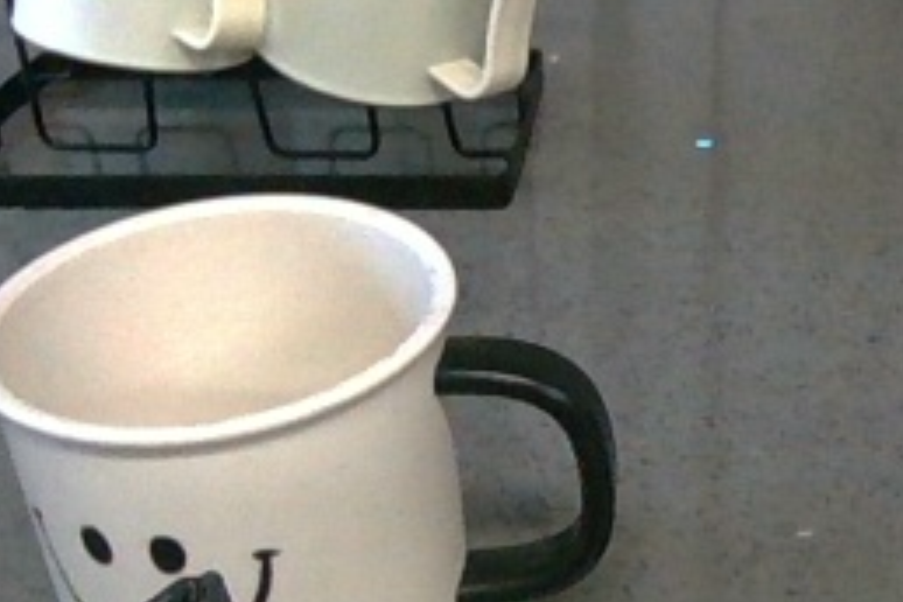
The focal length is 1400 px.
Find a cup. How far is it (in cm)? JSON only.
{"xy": [211, 379], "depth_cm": 31.4}
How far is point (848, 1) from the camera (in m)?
0.703
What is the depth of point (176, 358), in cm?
30.9
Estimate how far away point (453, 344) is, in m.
0.276
